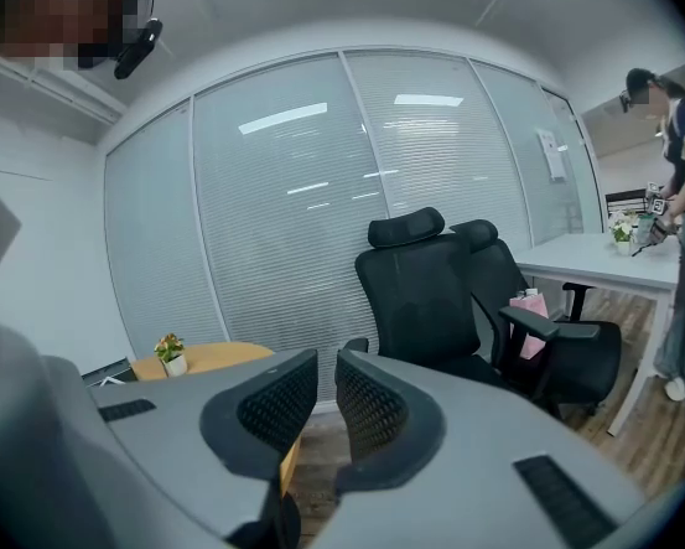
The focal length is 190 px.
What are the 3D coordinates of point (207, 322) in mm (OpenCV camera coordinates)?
(-850, 325, 1020)

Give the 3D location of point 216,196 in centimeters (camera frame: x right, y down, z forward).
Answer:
(-75.0, -45.5, 91.7)

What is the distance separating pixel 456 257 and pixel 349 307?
1.977ft

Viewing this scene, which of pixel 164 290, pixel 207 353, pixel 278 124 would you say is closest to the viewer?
pixel 207 353

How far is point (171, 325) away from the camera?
1.01 meters

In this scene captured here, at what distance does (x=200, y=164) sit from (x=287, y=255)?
33.24 inches

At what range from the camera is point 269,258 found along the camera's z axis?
98.9 centimetres

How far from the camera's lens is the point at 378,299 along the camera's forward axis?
84.6 centimetres

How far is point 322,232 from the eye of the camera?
0.98 m

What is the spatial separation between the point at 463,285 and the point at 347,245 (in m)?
0.60

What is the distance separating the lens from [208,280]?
3.223 ft

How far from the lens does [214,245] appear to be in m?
0.96

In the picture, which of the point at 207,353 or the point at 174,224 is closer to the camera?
the point at 207,353

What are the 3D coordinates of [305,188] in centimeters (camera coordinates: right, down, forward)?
(-20.0, -46.5, 94.4)

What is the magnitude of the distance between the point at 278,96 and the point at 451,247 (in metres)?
1.34

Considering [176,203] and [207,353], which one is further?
[176,203]

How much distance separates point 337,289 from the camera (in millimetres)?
1030

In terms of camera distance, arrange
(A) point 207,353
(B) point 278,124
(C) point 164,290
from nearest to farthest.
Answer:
(A) point 207,353, (B) point 278,124, (C) point 164,290

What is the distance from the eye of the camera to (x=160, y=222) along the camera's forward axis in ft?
2.98

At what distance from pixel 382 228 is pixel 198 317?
122.9cm

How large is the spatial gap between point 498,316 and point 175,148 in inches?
84.13

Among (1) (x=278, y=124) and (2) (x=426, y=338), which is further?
(1) (x=278, y=124)

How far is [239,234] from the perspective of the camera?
0.96 m
